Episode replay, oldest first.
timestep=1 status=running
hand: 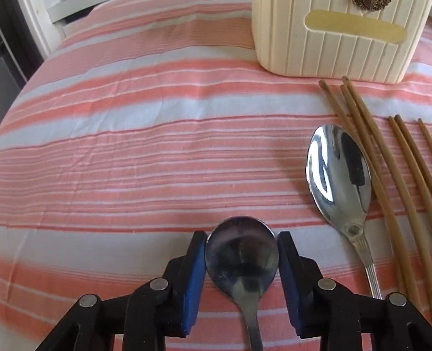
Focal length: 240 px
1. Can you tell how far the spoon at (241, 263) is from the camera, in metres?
around 0.101 m
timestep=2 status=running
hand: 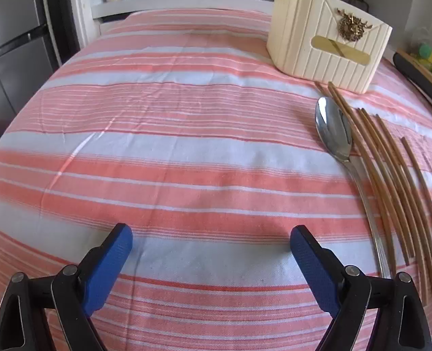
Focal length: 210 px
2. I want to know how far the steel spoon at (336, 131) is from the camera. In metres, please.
around 0.165 m
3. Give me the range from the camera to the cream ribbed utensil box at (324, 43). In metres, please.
around 0.199 m
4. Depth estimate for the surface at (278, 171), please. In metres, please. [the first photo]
around 0.145 m
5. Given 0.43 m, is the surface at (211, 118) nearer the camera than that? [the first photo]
yes
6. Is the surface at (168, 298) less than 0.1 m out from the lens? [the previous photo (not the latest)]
yes
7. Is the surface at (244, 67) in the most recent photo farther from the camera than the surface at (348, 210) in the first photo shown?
yes
